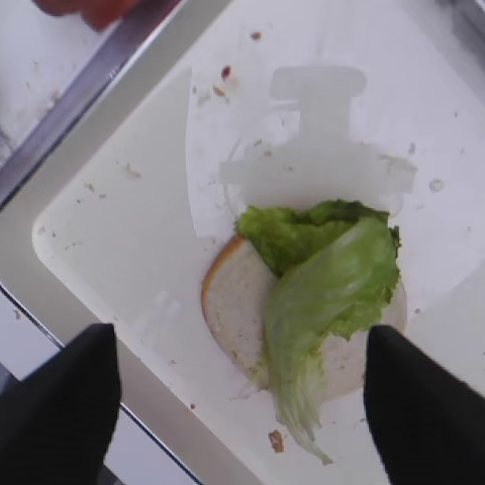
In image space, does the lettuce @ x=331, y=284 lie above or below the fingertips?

The lettuce @ x=331, y=284 appears above the fingertips in the shot.

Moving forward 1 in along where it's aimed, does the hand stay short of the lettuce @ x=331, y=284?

Yep.

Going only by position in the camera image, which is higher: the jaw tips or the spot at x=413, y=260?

The spot at x=413, y=260 is higher in the camera image.

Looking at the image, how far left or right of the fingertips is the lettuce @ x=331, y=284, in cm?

I'd say 3 cm to the right.

